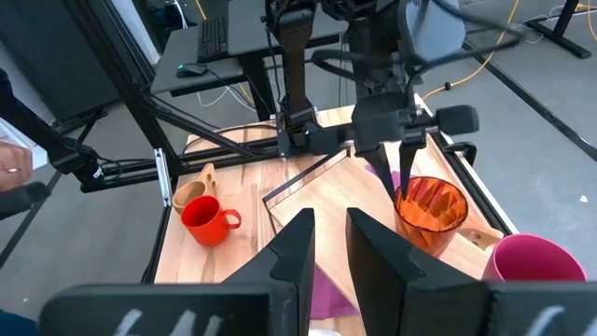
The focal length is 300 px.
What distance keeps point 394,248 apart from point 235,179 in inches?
31.06

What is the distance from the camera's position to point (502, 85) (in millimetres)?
2418

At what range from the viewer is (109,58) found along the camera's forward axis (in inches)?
24.34

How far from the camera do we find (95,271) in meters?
1.666

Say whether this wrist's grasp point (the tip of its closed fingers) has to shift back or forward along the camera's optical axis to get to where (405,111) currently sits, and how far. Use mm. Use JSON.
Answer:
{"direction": "forward", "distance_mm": 261}

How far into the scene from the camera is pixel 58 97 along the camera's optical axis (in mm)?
2693

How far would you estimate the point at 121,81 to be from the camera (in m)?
0.655

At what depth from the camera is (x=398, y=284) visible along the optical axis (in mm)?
62

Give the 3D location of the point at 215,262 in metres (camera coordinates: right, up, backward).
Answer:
(-0.195, -0.205, -0.657)

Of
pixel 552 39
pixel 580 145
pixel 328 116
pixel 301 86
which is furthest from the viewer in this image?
pixel 552 39

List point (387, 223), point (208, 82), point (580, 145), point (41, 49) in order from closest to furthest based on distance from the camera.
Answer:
1. point (387, 223)
2. point (208, 82)
3. point (580, 145)
4. point (41, 49)

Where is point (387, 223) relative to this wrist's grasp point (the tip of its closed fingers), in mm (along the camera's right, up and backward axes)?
(125, -72, -390)

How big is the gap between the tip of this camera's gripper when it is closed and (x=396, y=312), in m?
0.048

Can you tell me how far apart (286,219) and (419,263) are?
476 mm

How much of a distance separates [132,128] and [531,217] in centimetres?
299.2

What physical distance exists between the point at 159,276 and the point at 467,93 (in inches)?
98.99

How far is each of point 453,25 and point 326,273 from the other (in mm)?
359

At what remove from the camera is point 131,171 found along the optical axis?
0.901 metres

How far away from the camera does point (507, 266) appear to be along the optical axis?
1.095ft

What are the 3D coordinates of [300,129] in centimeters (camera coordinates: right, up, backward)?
(-1.1, 10.4, -81.1)

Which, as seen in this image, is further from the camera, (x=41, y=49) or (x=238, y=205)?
(x=41, y=49)

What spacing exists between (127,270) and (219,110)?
4.626 feet

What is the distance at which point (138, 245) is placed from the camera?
1749 mm

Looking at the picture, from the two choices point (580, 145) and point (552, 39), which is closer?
point (580, 145)

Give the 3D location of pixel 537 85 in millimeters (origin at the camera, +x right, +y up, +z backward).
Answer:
(1821, 649, -2348)

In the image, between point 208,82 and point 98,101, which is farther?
point 98,101

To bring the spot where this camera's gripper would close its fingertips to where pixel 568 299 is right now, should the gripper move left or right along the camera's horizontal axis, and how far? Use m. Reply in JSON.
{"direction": "right", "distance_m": 0.020}
